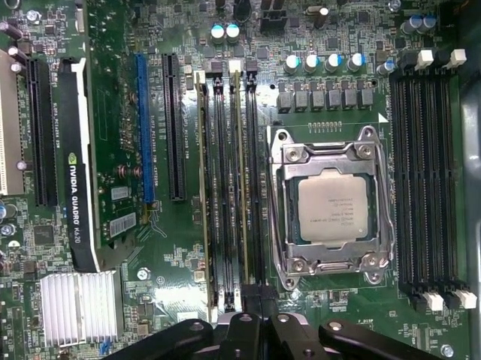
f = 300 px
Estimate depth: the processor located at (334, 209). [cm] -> 18.5 cm
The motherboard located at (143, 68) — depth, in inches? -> 7.2 in
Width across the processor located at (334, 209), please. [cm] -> 4.4 cm
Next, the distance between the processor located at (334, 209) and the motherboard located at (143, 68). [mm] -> 147 mm
